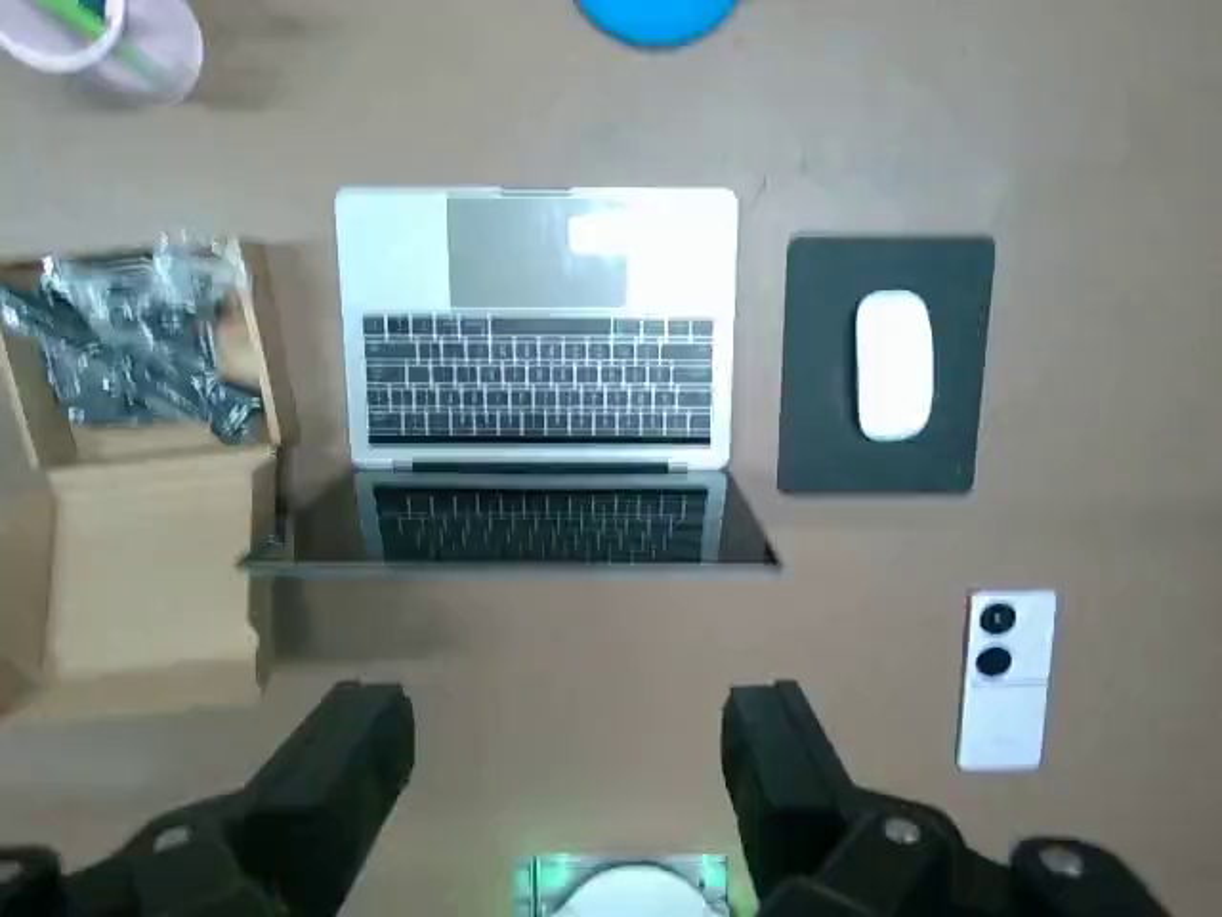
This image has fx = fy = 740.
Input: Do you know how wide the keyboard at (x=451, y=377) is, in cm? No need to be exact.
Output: Maybe 10 cm.
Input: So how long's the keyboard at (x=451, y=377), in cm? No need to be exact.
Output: around 27 cm
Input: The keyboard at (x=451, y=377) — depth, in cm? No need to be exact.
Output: It's roughly 58 cm from the lens.
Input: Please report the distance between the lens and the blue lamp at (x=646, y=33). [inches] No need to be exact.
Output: Estimated at 21 in.
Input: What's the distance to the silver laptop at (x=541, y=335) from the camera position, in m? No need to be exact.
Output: About 0.58 m.
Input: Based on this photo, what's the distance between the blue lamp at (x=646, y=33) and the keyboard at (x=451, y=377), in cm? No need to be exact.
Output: Close to 29 cm.
